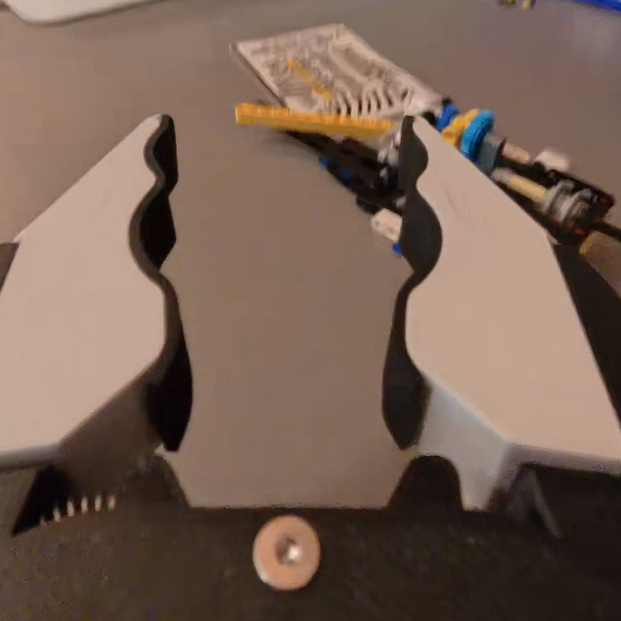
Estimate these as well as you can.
Operator: What distance separates the point at column 167, row 329 from the point at column 229, row 344?
A. 6.1 inches
B. 2.8 inches
Robot: A. 6.1 inches
Operator: Which of the point at column 229, row 344 and the point at column 333, row 247 is at the greater distance from the camera?
A. the point at column 333, row 247
B. the point at column 229, row 344
Robot: A. the point at column 333, row 247
Operator: Can you tell me which is farther away, the point at column 264, row 356 or the point at column 167, row 329?
A. the point at column 264, row 356
B. the point at column 167, row 329
Robot: A. the point at column 264, row 356
Operator: Camera-to-point at column 509, row 357 range?
A. 1.6 inches
B. 3.0 inches
Robot: B. 3.0 inches
Operator: Camera-to-point at column 574, row 206 range?
A. 5.6 inches
B. 2.1 inches
C. 9.1 inches
D. 3.4 inches
Robot: C. 9.1 inches
Operator: how about the point at column 316, row 64, is it farther than 40 inches from the camera
A. Yes
B. No
Robot: B. No
